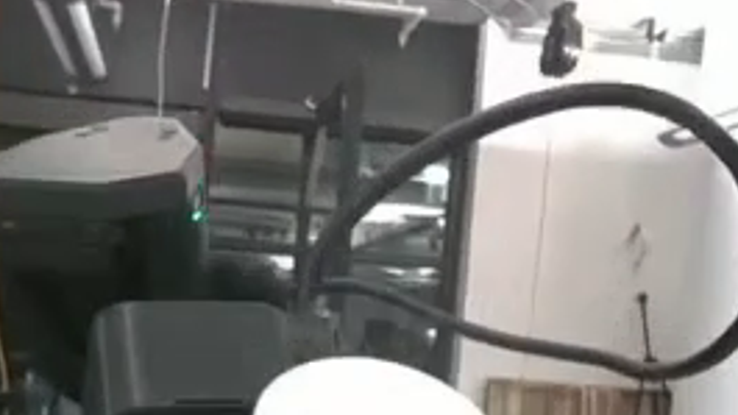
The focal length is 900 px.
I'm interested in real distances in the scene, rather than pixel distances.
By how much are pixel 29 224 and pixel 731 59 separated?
4471 millimetres

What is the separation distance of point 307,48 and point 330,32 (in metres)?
0.16

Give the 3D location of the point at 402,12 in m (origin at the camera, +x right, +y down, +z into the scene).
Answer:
(0.160, -1.036, 5.089)

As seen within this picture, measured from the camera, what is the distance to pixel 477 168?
506.7cm

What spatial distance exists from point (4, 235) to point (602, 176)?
5.17 meters

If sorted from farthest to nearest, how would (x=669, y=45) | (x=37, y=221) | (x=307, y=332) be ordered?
(x=669, y=45), (x=37, y=221), (x=307, y=332)

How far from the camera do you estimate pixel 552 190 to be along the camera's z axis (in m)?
5.14

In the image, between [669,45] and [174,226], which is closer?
[174,226]

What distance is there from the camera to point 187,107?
4.88 metres

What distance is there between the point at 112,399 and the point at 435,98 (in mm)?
5095

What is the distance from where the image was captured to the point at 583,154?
5214 mm

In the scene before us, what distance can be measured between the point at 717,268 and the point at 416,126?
1.71 meters

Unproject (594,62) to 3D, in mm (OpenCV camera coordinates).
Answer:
(1159, -741, 5049)

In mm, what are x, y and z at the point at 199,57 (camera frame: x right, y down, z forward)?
(-930, -809, 4942)

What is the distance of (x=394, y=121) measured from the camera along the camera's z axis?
5.15 metres

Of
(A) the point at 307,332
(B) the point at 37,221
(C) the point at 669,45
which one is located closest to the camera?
(A) the point at 307,332

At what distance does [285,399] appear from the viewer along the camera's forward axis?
3.83 inches

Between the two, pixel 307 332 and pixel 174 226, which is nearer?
pixel 307 332

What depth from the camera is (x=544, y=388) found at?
5113mm

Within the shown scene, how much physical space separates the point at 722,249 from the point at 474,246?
3.967ft

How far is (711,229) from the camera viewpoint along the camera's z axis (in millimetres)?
4913

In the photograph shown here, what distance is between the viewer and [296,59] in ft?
16.62
